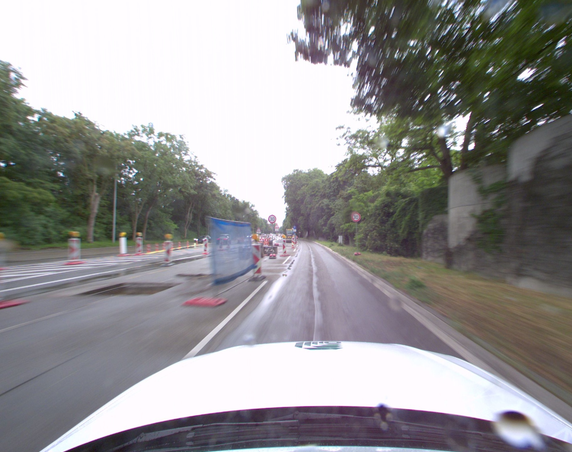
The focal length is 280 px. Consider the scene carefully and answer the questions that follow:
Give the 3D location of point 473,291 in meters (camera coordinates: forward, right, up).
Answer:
(5.85, 4.17, -1.44)

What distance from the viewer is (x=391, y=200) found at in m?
22.5

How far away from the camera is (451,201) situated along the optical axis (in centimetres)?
1220

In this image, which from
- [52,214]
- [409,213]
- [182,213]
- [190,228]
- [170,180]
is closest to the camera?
[409,213]

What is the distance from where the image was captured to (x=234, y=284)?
8.24 metres

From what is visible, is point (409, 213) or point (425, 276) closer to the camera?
point (425, 276)

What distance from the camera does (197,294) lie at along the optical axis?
7.75 metres

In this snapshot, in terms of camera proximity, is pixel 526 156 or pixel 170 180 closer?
pixel 526 156

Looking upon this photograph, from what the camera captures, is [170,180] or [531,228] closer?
[531,228]

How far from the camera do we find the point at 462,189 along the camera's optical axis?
37.1 ft

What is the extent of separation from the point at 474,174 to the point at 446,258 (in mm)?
3838

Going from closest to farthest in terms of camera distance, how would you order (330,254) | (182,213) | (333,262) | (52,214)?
(333,262) → (330,254) → (52,214) → (182,213)

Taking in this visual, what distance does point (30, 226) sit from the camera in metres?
26.2

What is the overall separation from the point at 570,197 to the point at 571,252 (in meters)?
1.25

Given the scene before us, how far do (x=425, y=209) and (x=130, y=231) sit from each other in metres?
40.6

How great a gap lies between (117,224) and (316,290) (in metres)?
40.4

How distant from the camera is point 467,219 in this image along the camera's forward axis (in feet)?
35.8

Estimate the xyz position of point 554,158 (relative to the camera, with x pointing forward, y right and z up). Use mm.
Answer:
(6307, 6531, 1610)

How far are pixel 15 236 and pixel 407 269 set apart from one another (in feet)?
99.7

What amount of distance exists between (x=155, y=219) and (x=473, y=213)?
148ft

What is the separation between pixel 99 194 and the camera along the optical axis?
34.3m

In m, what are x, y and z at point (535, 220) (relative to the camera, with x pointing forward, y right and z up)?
(6.74, 6.48, 0.15)

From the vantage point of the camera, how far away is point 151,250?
2181cm
